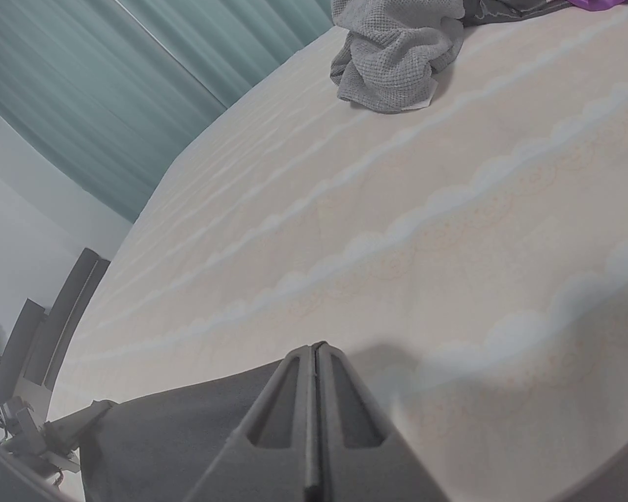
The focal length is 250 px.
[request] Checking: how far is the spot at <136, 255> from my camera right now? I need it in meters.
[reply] 0.539 meters
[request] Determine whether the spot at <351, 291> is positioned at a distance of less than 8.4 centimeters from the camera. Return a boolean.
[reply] False
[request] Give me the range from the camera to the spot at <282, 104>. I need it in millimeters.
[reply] 453 millimeters
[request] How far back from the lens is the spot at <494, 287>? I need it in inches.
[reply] 3.7 inches
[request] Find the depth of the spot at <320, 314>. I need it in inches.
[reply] 5.7 inches
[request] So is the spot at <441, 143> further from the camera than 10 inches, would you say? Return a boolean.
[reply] False
